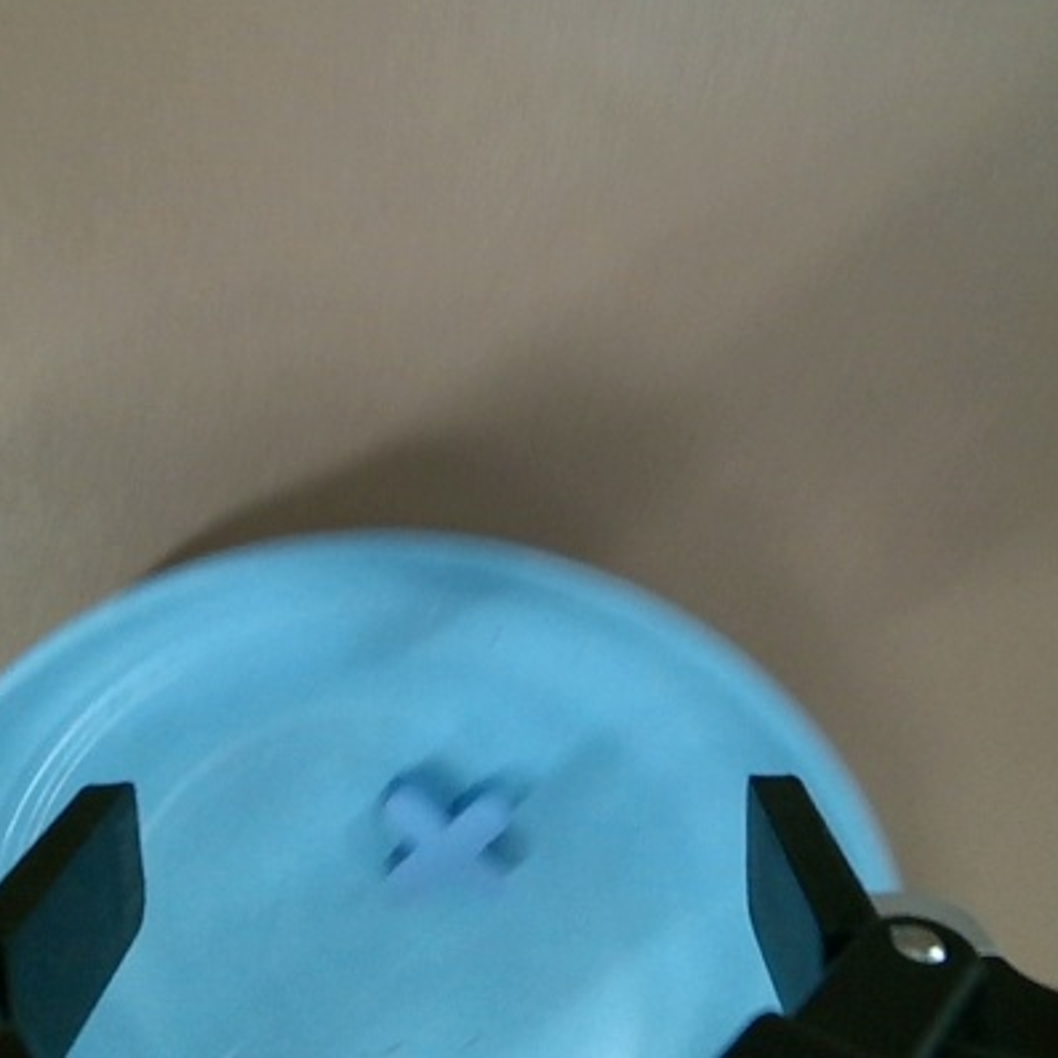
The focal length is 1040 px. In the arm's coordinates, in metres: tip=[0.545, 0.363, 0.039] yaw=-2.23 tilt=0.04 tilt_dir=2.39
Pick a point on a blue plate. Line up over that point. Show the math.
Blue plate: pixel (438, 766)
Going straight down, the gripper lands at: (455, 700)
Gap right in the image ≈ -0.004 m
Gap up in the image ≈ -0.014 m
Image right, in the arm's axes = (cos(yaw), sin(yaw)) = (cos(-2.23), sin(-2.23)) = (-0.612, -0.790)
Image up, in the arm's axes = (-sin(yaw), cos(yaw)) = (0.790, -0.612)
Move = gap right × image right + gap up × image up = -0.004 × (-0.612, -0.790) + (-0.014) × (0.790, -0.612) = (-0.009, 0.012) m
New position = tip + move = (0.545, 0.363) + (-0.009, 0.012) = (0.536, 0.375) m
Distance to move = √((-0.009)² + 0.012²) = 0.015 m
Already lined up (within 0.02 m)? 0.015 < 0.02, so yes
